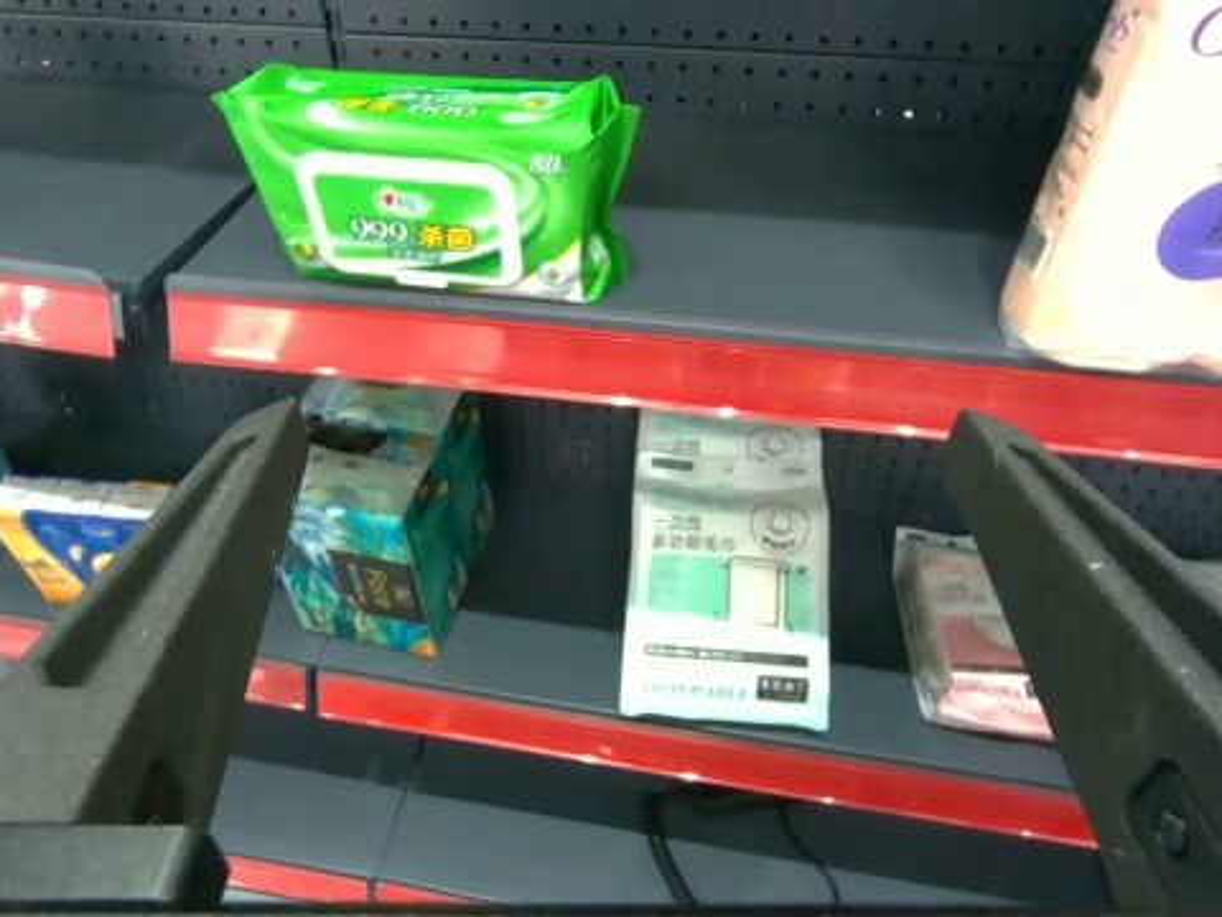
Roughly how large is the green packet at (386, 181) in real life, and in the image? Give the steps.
Actual size ~ 17.7 cm
Endpoints: (255, 176), (616, 190)
Size in pixels = sqrt((616 - 255)**2 + (190 - 176)**2) = 361 px
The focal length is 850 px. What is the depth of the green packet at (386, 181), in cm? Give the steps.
Depth = focal length * actual size / size in pixels = 850 * 17.7 / 361 = 41.7 cm
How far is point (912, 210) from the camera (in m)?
0.531
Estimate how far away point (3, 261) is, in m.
0.459
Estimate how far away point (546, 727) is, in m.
0.663
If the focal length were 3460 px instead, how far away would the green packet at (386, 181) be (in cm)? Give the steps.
Depth = focal length * actual size / size in pixels = 3460 * 17.7 / 361 = 169.6 cm
